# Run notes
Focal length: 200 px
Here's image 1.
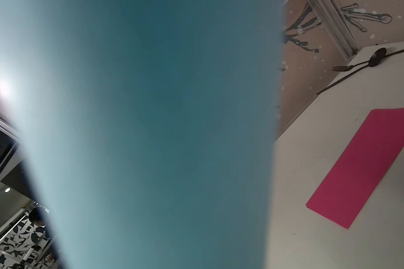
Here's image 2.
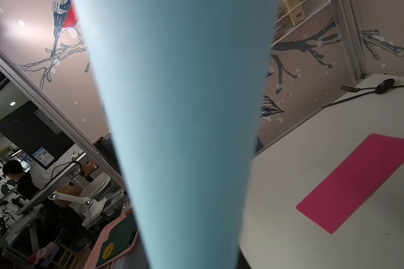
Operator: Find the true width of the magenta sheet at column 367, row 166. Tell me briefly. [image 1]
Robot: Something like 10.3 centimetres.
